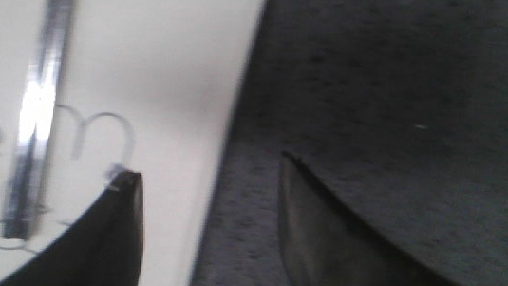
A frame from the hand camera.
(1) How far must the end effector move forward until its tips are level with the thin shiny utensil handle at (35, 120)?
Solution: 3.4 inches
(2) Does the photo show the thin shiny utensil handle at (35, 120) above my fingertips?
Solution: Yes
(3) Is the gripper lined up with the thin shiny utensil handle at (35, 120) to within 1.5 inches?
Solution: No
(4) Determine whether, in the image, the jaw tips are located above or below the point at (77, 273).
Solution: Above
